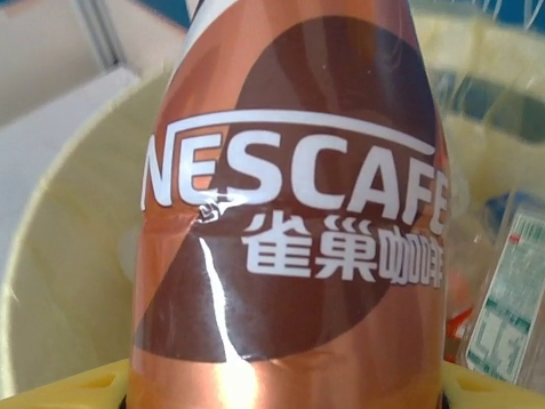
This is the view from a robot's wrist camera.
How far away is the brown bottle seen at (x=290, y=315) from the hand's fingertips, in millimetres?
39 mm
